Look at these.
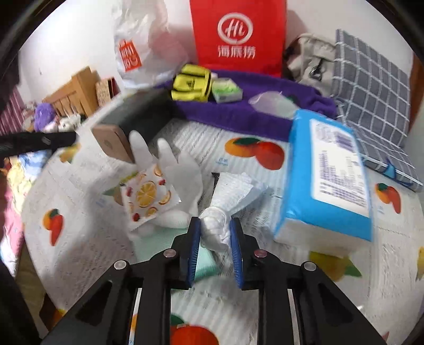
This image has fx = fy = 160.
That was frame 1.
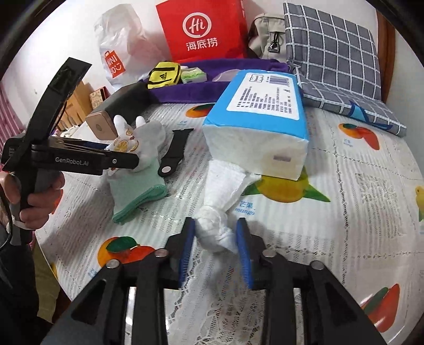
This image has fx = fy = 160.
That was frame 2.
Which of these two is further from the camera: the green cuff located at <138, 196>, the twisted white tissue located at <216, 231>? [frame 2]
Farther: the green cuff
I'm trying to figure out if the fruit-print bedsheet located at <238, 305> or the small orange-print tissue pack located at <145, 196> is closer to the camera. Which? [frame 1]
The fruit-print bedsheet is the nearer one.
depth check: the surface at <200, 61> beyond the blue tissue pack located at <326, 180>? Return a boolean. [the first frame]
true
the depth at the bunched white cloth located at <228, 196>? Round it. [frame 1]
About 14 centimeters from the camera.
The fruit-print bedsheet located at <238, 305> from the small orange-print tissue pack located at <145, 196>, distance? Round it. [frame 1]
13 centimeters
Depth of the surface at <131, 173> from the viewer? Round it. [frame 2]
18 centimeters.
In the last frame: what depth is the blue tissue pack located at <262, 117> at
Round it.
12 centimeters from the camera.
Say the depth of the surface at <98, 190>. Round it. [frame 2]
About 18 centimeters from the camera.
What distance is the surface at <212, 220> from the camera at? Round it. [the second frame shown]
Close to 12 centimeters.
